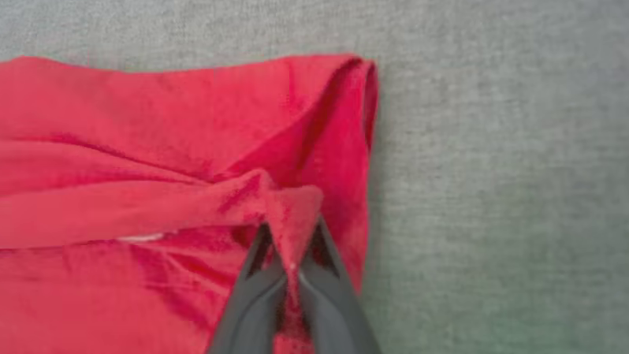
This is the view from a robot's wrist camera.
Query: Does this frame include the garment? Answer in JSON.
Result: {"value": true}
Query: Which is the more distant of point <143, 164> and point <377, 184>? Answer in JSON.
Result: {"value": "point <143, 164>"}
